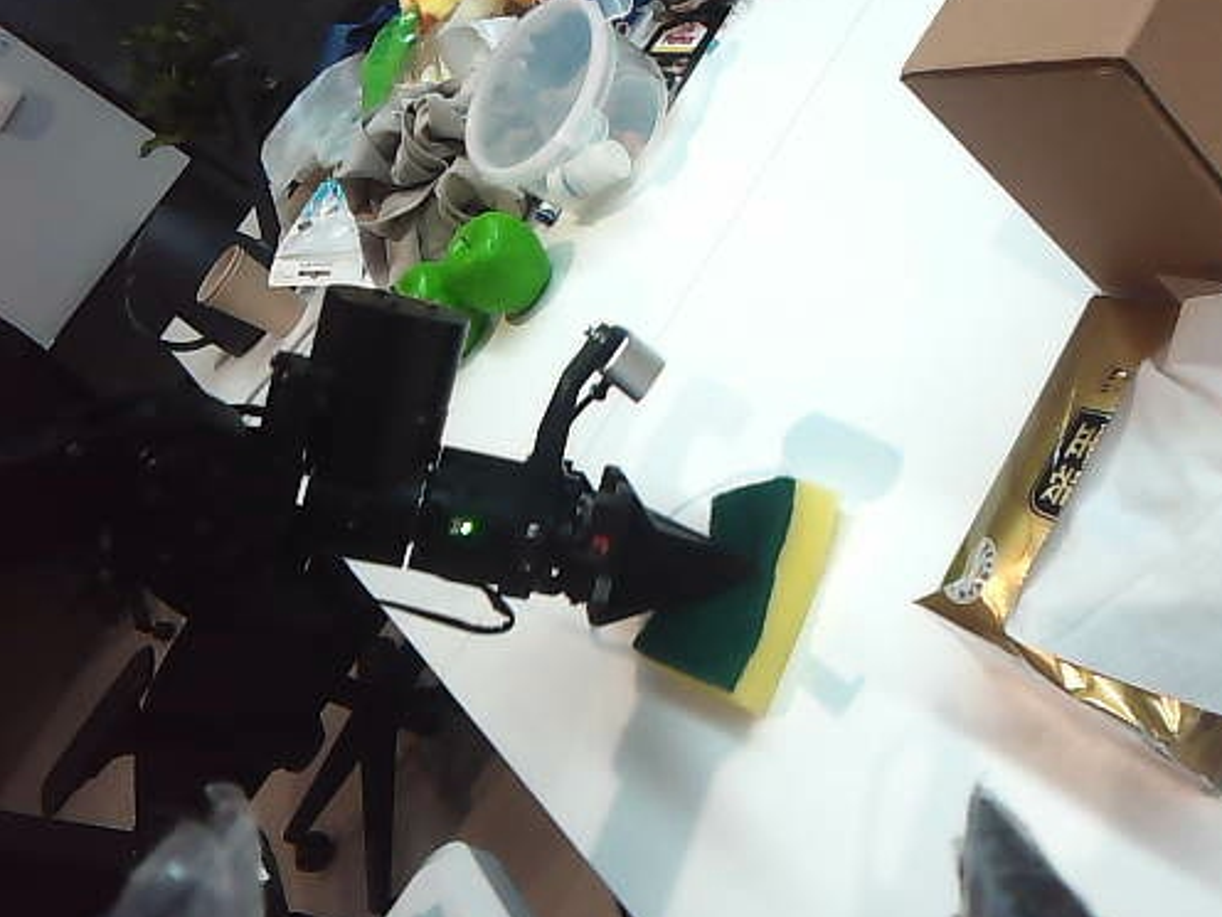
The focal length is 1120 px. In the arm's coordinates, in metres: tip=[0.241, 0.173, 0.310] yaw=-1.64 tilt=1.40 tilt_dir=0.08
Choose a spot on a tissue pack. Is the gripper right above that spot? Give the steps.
Tissue pack: at (1178, 523)
Where the gripper would land: below the image
Gap right in the image ≈ -0.005 m
Gap up in the image ≈ 0.168 m
Image right, in the arm's axes = (cos(yaw), sin(yaw)) = (cos(-1.64), sin(-1.64)) = (-0.069, -0.998)
Image up, in the arm's axes = (-sin(yaw), cos(yaw)) = (0.998, -0.069)
Move = gap right × image right + gap up × image up = -0.005 × (-0.069, -0.998) + 0.168 × (0.998, -0.069) = (0.168, -0.007) m
Target = tip + move = (0.241, 0.173) + (0.168, -0.007) = (0.409, 0.166) m
Distance to move = √(0.168² + (-0.007)²) = 0.168 m
Lined up (within 0.02 m)? 0.168 ≥ 0.02, so no
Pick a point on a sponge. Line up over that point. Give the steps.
Sponge: at (752, 585)
Where the gripper would land: below the image
Gap right in the image ≈ -0.204 m
Gap up in the image ≈ 0.256 m
Image right, in the arm's axes = (cos(yaw), sin(yaw)) = (cos(-1.64), sin(-1.64)) = (-0.069, -0.998)
Image up, in the arm's axes = (-sin(yaw), cos(yaw)) = (0.998, -0.069)
Move = gap right × image right + gap up × image up = -0.204 × (-0.069, -0.998) + 0.256 × (0.998, -0.069) = (0.270, 0.186) m
Target = tip + move = (0.241, 0.173) + (0.270, 0.186) = (0.511, 0.359) m
Distance to move = √(0.270² + 0.186²) = 0.328 m
Lined up already (within 0.02 m)? 0.328 ≥ 0.02, so no
